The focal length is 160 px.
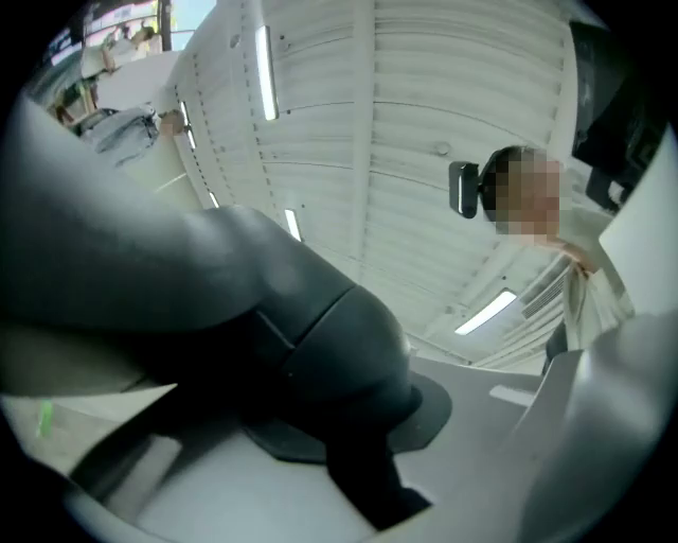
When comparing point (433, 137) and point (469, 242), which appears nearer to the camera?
point (433, 137)

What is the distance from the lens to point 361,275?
2982mm

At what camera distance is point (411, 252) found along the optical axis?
2052 millimetres

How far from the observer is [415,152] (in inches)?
48.49

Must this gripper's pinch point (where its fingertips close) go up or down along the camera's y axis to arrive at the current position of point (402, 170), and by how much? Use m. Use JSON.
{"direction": "up", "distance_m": 1.070}

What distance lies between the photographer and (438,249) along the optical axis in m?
1.790

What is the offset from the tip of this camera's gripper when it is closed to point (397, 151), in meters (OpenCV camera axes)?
(0.586, -1.218, 1.203)

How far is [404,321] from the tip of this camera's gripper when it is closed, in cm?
358.7

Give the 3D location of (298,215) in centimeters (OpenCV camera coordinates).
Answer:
(-73.1, -98.5, 283.1)

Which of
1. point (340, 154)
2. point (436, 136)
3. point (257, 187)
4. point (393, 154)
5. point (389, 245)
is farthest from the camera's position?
point (257, 187)

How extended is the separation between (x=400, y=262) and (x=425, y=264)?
0.355 m

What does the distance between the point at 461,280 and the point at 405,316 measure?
59.63 inches

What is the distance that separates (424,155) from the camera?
3.967 ft

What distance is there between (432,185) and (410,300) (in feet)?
6.416

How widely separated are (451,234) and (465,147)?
36.26 inches

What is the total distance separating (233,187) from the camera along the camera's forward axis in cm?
327.2

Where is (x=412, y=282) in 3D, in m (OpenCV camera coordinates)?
(1.187, 0.218, 2.387)

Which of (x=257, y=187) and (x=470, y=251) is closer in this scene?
(x=470, y=251)

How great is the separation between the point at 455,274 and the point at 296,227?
2440mm

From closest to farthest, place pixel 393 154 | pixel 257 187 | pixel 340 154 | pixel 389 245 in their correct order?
1. pixel 393 154
2. pixel 340 154
3. pixel 389 245
4. pixel 257 187

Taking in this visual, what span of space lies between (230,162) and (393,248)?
3.766 meters

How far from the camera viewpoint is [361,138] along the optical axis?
4.394 feet

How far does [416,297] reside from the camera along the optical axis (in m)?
2.542

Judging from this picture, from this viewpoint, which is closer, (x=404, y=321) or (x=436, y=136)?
(x=436, y=136)

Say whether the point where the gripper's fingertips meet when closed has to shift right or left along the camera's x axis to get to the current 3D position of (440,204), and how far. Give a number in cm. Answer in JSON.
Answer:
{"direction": "right", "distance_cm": 106.5}

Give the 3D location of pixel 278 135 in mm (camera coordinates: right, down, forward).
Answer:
(-858, -1929, 1824)

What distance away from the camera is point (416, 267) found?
7.090 ft
